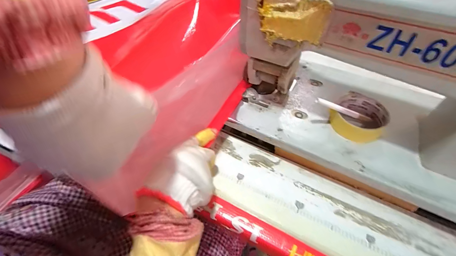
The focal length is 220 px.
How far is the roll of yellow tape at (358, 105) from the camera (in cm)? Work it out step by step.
Opposite edges: (329, 108), (379, 137)
True size ~ 9.3 cm
Size in the image = sqrt((379 - 329)**2 + (137 - 108)**2) = 58 px
Depth = focal length * true size / size in the image = 220 * 9.3 / 58 = 35.3 cm
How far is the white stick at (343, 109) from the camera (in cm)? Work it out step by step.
Opposite edges: (316, 99), (370, 120)
True size ~ 9.1 cm
Size in the image = sqrt((370 - 316)**2 + (120 - 99)**2) = 58 px
Depth = focal length * true size / size in the image = 220 * 9.1 / 58 = 34.5 cm
